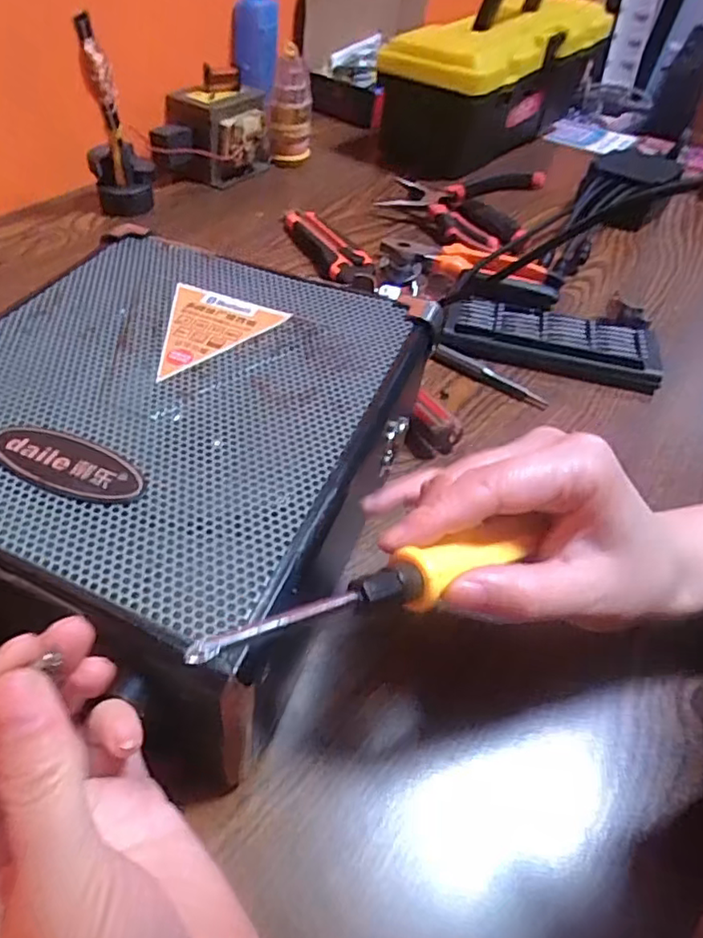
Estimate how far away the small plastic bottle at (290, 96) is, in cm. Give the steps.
Edge pixels: (290, 42), (289, 165)
True size ≈ 14.8 cm
Size in the image = √((290 - 289)² + (165 - 42)²) = 123 px
Focal length ≈ 590 px
Distance = focal length · true size / size in the image = 590 · 14.8 / 123 = 71.0 cm
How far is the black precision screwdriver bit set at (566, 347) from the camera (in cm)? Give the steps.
Edge pixels: (445, 318), (661, 363)
True size ≈ 17.3 cm
Size in the image = √((661 - 445)² + (363 - 318)²) = 221 px
Distance = focal length · true size / size in the image = 590 · 17.3 / 221 = 46.2 cm
